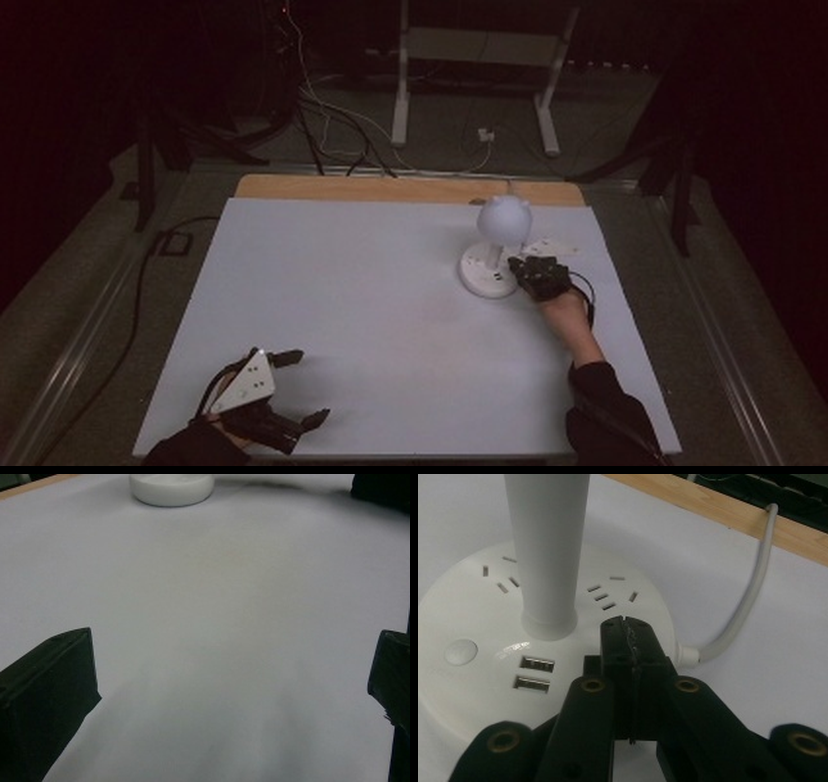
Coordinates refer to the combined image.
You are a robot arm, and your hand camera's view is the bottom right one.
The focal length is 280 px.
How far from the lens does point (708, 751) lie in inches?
2.10

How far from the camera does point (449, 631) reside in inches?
4.24

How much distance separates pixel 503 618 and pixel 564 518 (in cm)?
6.0

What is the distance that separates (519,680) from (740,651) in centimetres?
12.8

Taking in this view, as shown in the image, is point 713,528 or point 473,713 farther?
point 713,528

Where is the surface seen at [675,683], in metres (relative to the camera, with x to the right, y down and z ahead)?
(0.013, 0.015, 0.075)

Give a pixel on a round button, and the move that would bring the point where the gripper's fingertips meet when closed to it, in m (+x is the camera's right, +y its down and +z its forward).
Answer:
[460, 652], offset (-0.061, 0.003, -0.009)

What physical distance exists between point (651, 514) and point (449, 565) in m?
0.162

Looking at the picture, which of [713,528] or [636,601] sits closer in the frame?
[636,601]

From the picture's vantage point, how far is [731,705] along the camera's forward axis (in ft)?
0.490

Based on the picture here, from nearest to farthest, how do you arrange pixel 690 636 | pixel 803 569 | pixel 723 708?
1. pixel 723 708
2. pixel 690 636
3. pixel 803 569

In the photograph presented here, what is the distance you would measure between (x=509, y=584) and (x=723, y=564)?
16.0cm

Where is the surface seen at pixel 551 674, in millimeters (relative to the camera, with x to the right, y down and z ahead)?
(-28, 18, 106)

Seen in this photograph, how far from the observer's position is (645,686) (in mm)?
79

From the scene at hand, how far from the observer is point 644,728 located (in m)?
0.079

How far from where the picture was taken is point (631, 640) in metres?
0.091

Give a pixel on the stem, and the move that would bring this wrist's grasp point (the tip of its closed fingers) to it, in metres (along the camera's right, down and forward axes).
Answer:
(545, 551), offset (-0.021, -0.029, -0.031)

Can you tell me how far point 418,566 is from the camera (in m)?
0.158

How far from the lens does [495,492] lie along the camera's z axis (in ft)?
0.707
